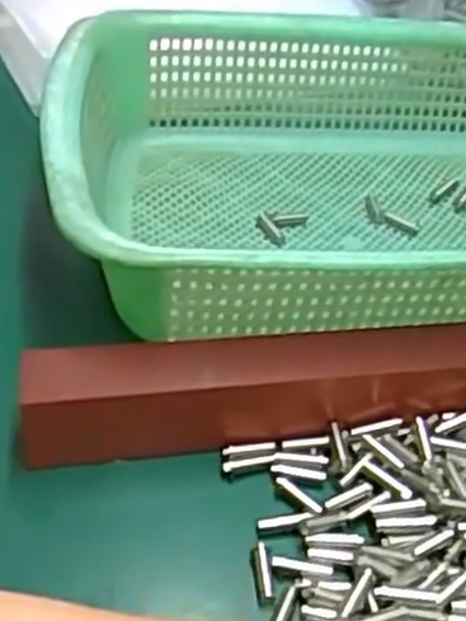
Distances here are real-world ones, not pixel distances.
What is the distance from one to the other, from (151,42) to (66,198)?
0.176 meters

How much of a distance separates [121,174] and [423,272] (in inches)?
7.56

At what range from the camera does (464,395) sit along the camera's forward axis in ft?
1.160

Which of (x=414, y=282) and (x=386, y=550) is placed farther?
(x=414, y=282)

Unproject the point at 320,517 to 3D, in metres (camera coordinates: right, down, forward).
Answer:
(0.032, 0.075, 0.314)

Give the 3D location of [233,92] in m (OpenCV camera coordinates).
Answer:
(0.000, -0.127, 0.487)

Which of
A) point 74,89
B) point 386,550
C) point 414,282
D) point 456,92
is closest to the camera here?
point 386,550

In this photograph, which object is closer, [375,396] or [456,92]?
[375,396]

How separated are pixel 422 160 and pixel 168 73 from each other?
0.526 ft

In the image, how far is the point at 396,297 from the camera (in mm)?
347

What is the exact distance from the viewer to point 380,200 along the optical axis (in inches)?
19.02

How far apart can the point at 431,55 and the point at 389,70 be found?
0.026 metres

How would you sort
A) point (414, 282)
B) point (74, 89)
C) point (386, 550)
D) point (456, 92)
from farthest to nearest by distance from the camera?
point (456, 92)
point (74, 89)
point (414, 282)
point (386, 550)

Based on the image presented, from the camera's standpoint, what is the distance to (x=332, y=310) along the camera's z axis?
0.348m

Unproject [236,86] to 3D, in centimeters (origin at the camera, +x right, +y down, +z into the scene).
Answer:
(0.2, -13.0, 48.6)

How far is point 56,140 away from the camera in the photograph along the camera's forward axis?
34.7 centimetres

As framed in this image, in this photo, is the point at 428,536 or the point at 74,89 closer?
the point at 428,536

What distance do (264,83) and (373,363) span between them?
0.222 metres

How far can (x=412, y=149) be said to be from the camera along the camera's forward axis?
0.509 metres

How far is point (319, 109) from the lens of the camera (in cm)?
49.9

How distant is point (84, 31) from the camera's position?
42.7 cm

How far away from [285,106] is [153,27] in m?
0.090

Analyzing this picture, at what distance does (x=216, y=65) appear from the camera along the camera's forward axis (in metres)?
0.476
